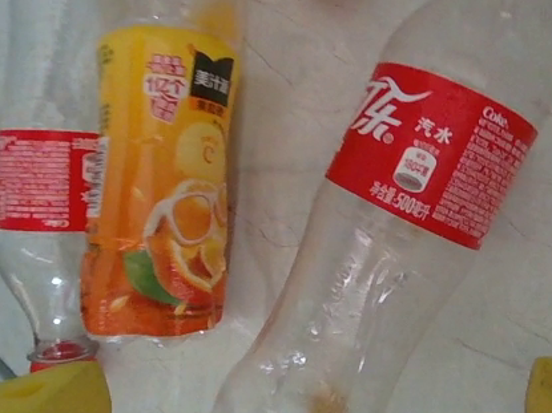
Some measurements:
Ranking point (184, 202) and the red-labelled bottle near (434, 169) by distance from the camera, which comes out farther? Point (184, 202) is further away.
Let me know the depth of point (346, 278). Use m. 0.176 metres or so.
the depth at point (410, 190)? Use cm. 16.0 centimetres.
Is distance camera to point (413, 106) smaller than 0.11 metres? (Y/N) N.
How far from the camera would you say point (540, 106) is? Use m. Around 0.162 metres.
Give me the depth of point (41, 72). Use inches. I'd estimate 9.7 inches.
